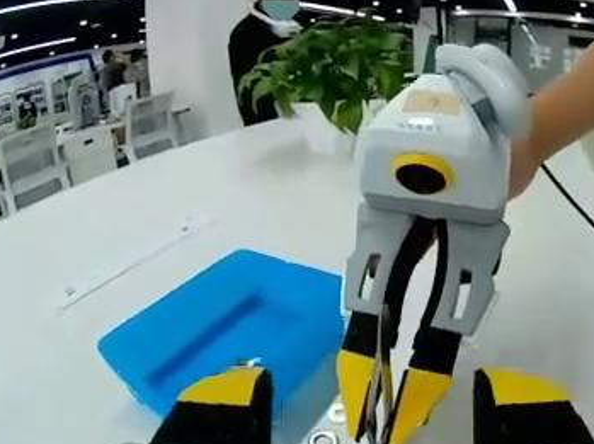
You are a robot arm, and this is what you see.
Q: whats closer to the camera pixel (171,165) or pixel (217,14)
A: Pixel (171,165).
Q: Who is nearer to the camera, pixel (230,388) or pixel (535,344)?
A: Pixel (230,388).
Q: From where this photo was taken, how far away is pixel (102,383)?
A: Approx. 0.250 m.
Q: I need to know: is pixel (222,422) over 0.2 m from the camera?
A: Nope.
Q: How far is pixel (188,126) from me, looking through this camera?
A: Approx. 3.066 m.
